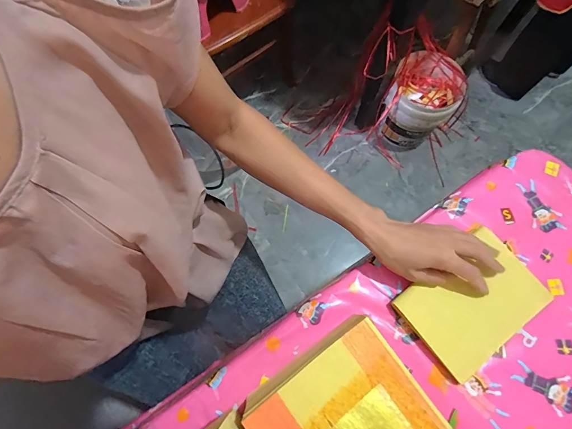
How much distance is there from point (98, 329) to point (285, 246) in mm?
912

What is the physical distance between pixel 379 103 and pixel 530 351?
101.1 cm

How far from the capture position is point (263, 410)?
317 millimetres

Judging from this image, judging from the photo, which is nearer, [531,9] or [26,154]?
[26,154]

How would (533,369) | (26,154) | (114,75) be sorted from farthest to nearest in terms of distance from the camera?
(533,369) → (114,75) → (26,154)

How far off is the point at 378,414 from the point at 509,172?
373 millimetres

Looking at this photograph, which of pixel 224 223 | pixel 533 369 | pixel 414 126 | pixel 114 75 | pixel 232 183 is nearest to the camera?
pixel 114 75

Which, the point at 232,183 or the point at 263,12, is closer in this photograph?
the point at 263,12

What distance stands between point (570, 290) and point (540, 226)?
0.290 feet

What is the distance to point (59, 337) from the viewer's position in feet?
0.890

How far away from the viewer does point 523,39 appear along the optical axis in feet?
4.251

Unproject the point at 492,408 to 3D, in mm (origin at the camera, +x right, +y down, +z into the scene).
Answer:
(242, 227, 377)

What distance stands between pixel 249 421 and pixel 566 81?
5.892 feet

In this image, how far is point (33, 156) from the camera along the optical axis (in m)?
0.179

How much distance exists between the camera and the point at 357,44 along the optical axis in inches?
55.93

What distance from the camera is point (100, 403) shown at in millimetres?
892

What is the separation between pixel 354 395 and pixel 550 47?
156.3cm

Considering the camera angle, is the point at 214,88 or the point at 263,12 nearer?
the point at 214,88

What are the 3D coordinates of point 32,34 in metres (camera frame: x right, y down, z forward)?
(-0.125, -0.089, 0.165)

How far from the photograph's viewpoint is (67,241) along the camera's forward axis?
0.217m

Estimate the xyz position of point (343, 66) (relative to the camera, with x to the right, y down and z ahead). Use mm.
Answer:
(254, -644, 1420)

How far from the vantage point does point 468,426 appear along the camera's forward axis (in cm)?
37.3

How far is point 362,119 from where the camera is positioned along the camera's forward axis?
50.71 inches
